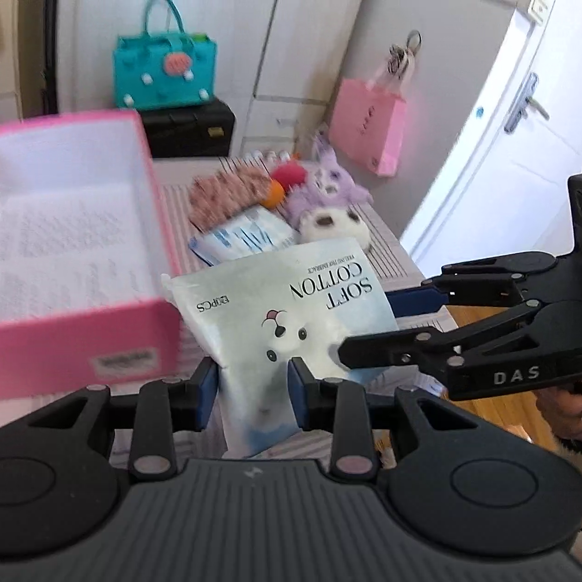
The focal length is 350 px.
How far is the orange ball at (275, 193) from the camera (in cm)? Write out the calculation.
Actual span ≈ 3.9 cm
Edges: (268, 209), (280, 183)
Span in pixels = √((280 - 268)² + (209 - 183)²) = 29 px
Distance from the camera = focal length · actual span / span in pixels = 350 · 3.9 / 29 = 47.1 cm
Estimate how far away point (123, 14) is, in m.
0.754
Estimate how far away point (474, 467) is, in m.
0.050
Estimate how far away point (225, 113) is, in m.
0.986
